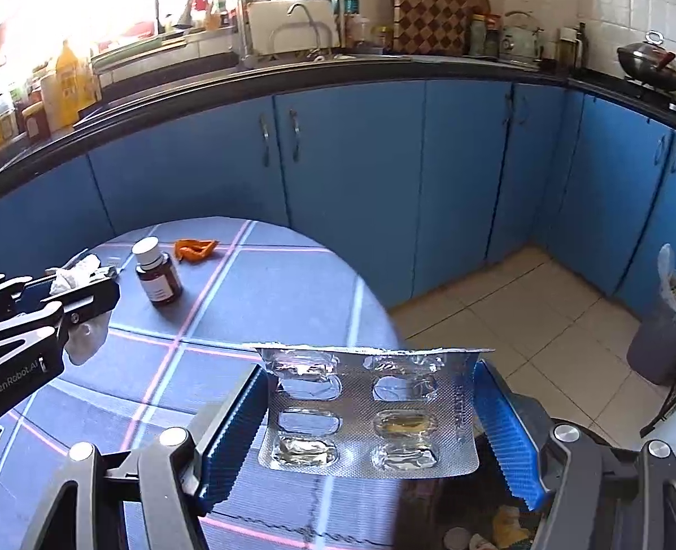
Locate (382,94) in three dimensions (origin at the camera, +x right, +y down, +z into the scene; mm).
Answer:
(93, -404, 699)

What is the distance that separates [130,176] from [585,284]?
1576 millimetres

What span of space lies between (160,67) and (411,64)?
774 millimetres

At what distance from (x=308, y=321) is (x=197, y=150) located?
1.483 feet

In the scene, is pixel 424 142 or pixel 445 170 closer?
pixel 424 142

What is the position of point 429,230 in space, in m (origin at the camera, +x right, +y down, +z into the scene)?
(0.276, -0.134, 1.022)

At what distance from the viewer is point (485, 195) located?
105.7 centimetres

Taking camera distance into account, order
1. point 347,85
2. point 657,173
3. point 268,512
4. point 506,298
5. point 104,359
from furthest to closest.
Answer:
point 506,298 → point 657,173 → point 347,85 → point 104,359 → point 268,512

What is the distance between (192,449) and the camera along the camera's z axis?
0.229 ft

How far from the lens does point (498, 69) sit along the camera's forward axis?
0.795m

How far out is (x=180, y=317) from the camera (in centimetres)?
34.2

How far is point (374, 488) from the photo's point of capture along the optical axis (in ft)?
0.653

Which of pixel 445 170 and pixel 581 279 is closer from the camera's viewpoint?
pixel 445 170

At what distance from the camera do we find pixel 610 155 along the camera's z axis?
2.939ft

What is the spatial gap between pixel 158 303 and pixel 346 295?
0.695 feet

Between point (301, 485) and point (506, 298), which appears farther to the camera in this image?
point (506, 298)

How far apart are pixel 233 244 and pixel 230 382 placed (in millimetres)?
214

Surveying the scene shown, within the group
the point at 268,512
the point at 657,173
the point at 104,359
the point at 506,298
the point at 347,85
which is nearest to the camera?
the point at 268,512

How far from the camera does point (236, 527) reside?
7.10 inches

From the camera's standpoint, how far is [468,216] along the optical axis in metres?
1.068

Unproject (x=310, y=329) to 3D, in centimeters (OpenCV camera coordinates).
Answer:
(-2.5, 5.1, 31.9)

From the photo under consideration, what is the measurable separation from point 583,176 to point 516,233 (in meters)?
0.372

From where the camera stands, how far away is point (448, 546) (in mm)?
352
